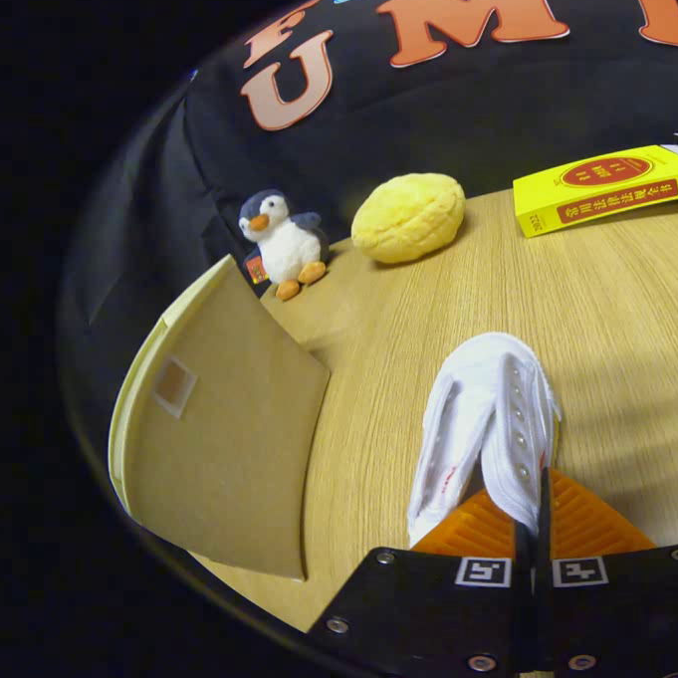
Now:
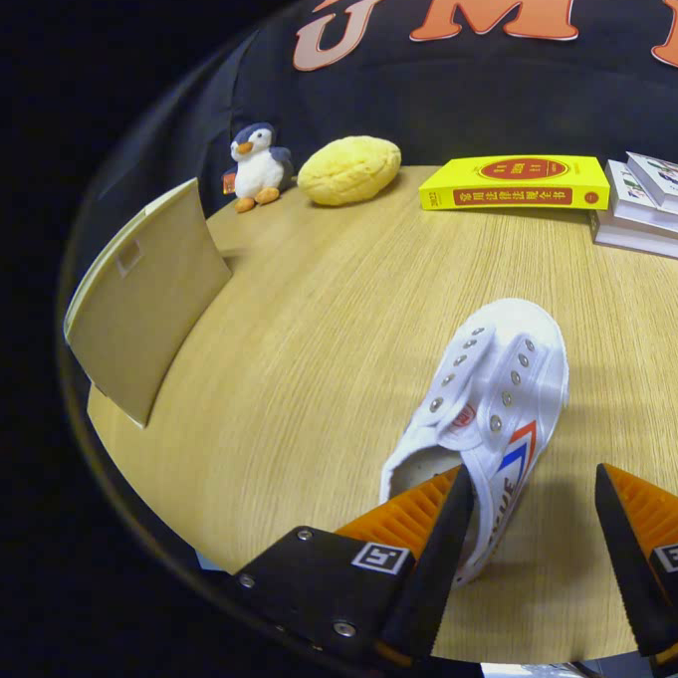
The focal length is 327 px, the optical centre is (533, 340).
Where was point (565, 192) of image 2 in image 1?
[671, 184]
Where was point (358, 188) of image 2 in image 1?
[438, 232]
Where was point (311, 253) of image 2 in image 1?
[426, 316]
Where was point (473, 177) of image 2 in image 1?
[564, 190]
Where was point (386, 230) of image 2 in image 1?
[506, 268]
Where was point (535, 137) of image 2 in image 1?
[576, 142]
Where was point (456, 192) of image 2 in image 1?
[560, 209]
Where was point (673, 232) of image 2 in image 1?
out of view
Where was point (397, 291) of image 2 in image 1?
[585, 327]
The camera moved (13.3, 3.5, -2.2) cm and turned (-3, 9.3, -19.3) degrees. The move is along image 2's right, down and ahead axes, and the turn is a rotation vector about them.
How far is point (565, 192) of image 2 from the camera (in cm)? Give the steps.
In image 1: (671, 184)
Lens distortion: too large to triangulate
Depth ≈ 37.1 cm
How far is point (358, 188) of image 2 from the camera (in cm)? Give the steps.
In image 1: (438, 232)
Lens distortion: too large to triangulate
Depth ≈ 38.3 cm
